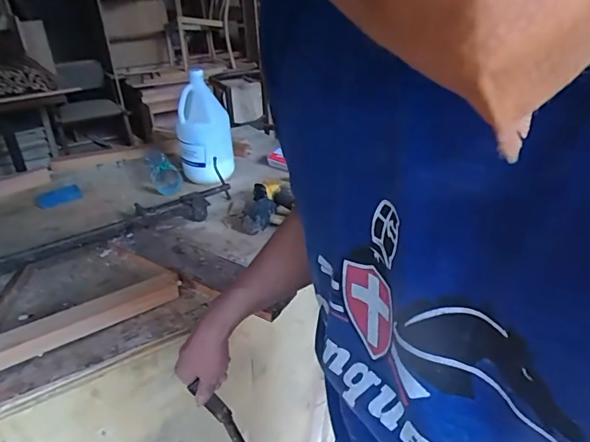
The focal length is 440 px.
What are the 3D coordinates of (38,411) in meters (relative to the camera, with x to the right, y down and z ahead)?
(-0.401, 0.299, 0.690)

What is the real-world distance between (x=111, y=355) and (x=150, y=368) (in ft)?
0.297

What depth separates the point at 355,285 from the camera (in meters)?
0.246

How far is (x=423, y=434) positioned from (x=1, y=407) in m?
0.678

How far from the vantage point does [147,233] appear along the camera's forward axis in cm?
101.2

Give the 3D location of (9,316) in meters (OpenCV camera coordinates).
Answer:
(-0.513, 0.171, 0.791)

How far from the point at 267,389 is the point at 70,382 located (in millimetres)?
459

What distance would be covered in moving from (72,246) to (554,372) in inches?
38.96

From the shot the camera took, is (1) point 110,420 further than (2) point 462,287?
Yes

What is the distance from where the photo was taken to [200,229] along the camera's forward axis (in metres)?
1.058

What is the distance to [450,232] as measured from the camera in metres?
0.178

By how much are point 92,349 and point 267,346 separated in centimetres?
36.0

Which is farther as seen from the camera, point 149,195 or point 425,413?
point 149,195

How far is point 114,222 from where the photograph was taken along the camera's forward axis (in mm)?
1058

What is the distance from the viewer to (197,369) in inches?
22.94

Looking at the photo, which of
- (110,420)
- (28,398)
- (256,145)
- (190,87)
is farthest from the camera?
(256,145)

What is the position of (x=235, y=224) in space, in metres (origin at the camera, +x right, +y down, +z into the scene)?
(-0.144, 0.010, 1.068)

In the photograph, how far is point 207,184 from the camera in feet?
4.117

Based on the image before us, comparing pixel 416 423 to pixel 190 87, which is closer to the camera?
pixel 416 423

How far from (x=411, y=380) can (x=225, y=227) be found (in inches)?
34.71

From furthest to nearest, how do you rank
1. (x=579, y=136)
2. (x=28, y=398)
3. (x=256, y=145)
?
(x=256, y=145), (x=28, y=398), (x=579, y=136)

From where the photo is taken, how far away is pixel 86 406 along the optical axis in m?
0.740

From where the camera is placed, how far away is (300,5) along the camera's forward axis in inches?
11.34
